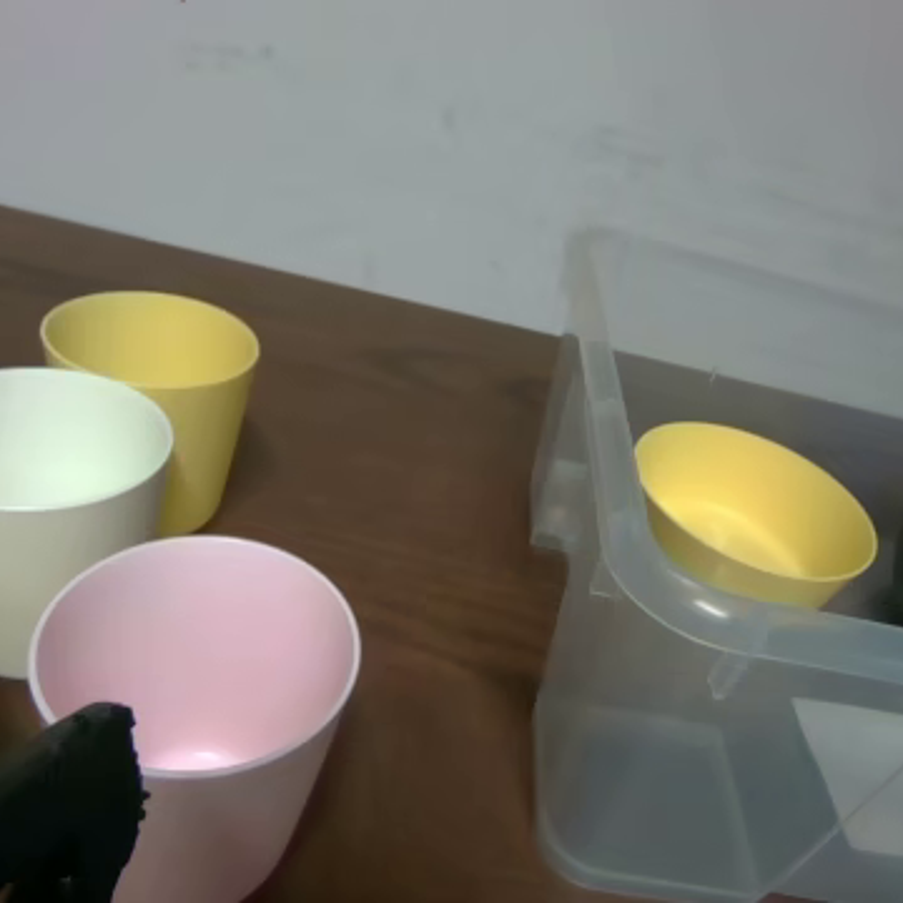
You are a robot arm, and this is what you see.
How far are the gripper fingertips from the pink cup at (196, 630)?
The pink cup at (196, 630) is 0.170 metres away.

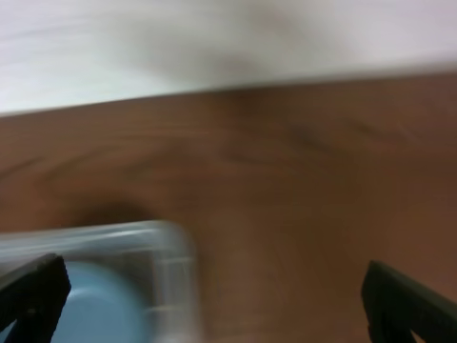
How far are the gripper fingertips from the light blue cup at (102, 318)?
The light blue cup at (102, 318) is 0.315 metres away.

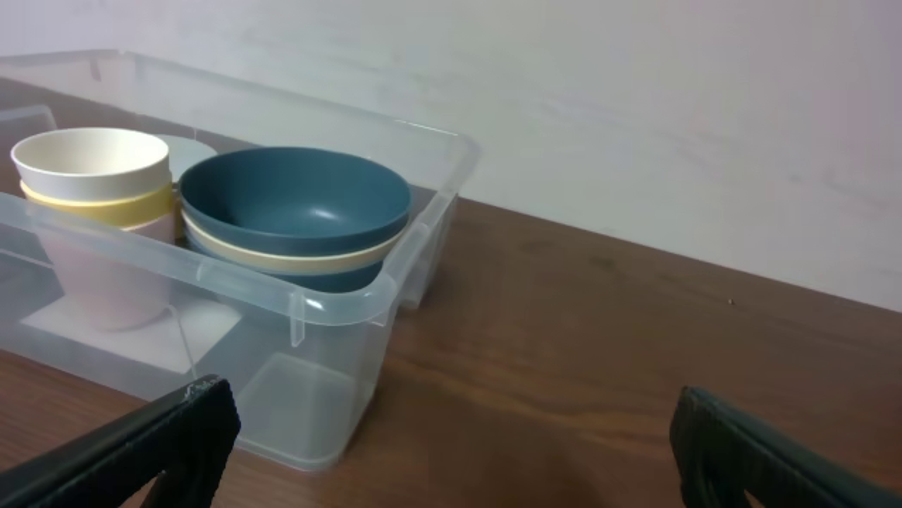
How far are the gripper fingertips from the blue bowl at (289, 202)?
The blue bowl at (289, 202) is 0.357 metres away.

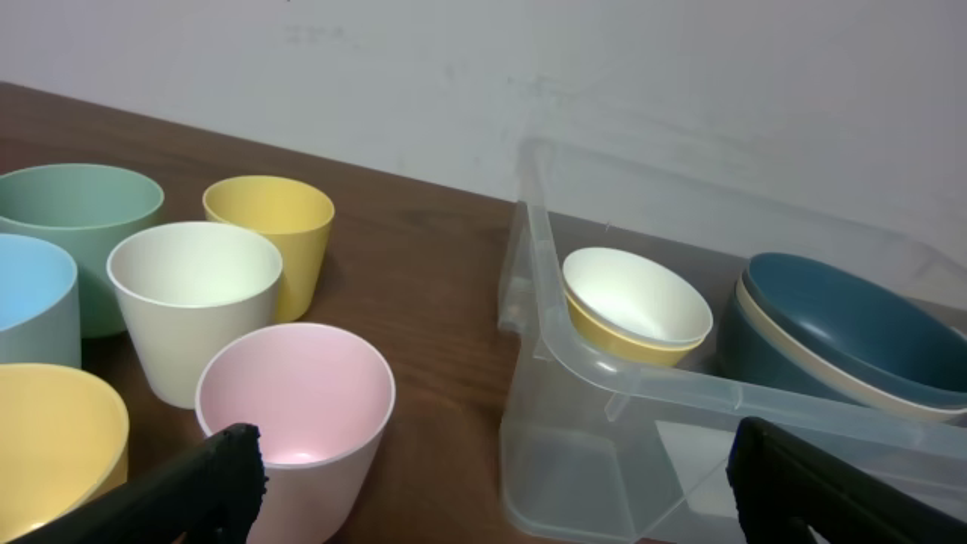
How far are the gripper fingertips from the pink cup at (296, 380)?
The pink cup at (296, 380) is 0.170 metres away.

